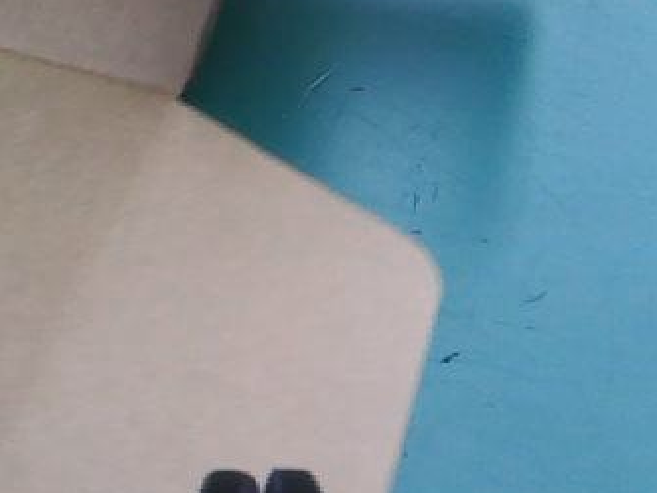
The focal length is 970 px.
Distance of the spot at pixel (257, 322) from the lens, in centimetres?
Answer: about 27.2 cm
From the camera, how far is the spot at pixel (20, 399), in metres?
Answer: about 0.253 m
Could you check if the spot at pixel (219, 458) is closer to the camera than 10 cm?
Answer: nope
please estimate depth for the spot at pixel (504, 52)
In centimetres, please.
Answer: about 33.7 cm
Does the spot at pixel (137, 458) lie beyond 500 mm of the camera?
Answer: nope
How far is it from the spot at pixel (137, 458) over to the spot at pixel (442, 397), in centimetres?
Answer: about 8.4 cm
